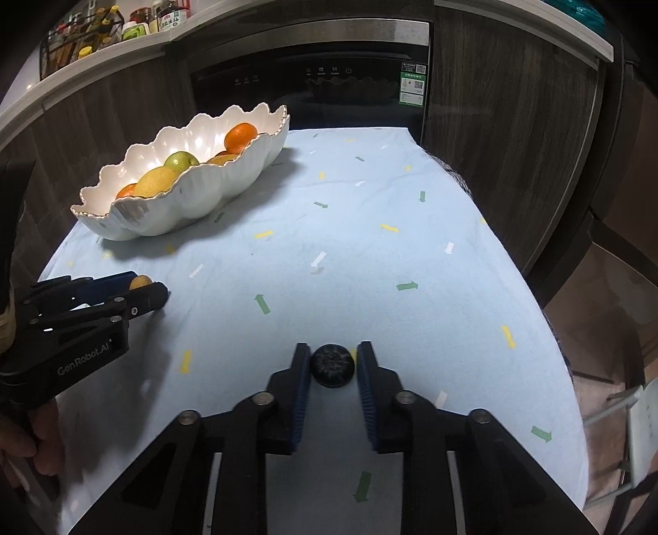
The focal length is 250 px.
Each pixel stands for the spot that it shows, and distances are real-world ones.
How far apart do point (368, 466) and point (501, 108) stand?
507 mm

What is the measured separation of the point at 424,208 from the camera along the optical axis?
203 millimetres

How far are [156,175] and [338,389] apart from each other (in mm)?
243

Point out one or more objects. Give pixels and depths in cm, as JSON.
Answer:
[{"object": "dark fruit", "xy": [332, 365], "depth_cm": 11.3}]

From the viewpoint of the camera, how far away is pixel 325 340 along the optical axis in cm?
13.4

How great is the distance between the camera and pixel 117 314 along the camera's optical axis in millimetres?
100

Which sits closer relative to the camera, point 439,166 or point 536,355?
point 536,355

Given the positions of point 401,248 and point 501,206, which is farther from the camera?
point 501,206

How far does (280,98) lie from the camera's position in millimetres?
431

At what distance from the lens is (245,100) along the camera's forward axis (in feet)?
1.491

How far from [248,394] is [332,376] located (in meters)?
0.045

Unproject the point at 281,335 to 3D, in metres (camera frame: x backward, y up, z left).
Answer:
(-0.137, -0.029, 0.029)

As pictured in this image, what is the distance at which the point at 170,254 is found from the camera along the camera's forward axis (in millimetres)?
189

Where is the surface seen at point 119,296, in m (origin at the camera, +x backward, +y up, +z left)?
(-0.115, -0.008, 0.132)

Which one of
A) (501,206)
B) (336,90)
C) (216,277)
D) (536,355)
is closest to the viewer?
(536,355)

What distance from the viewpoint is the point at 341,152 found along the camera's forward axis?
0.298m

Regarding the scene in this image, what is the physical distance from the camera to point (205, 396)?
114mm

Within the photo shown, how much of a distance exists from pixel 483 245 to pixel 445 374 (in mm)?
110
